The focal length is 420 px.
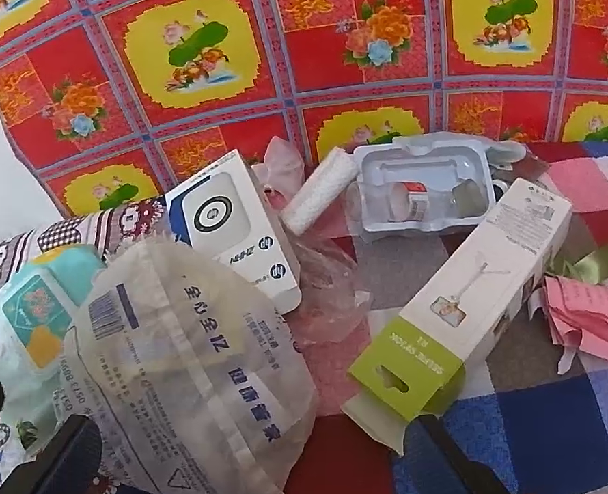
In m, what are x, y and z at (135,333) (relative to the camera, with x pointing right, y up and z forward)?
(-0.100, -0.050, 0.233)

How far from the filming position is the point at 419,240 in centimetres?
34.4

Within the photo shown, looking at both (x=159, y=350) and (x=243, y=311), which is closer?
(x=159, y=350)

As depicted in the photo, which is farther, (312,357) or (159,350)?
(312,357)

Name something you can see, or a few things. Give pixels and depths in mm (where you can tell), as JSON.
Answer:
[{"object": "white-and-blue box", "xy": [232, 227], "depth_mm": 302}, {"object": "long green-ended box", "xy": [465, 311], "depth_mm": 241}, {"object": "clear plastic tray", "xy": [424, 186]}, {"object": "crumpled clear printed bag", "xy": [184, 364]}]

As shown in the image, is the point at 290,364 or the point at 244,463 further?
the point at 290,364

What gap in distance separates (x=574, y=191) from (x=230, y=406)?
375 millimetres

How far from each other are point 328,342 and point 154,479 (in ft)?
0.49

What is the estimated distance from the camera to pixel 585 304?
23.2 centimetres

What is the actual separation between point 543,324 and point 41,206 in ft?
1.76

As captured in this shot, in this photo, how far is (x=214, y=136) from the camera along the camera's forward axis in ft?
1.36

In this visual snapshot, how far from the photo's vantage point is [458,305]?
9.64 inches

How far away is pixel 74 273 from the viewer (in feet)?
1.00

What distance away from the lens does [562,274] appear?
11.11 inches

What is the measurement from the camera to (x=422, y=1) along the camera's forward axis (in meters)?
0.32

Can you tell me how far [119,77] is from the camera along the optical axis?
1.143 ft

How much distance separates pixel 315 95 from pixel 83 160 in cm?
25.4

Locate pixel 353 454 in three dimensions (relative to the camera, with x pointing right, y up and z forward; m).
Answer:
(0.032, -0.122, 0.229)
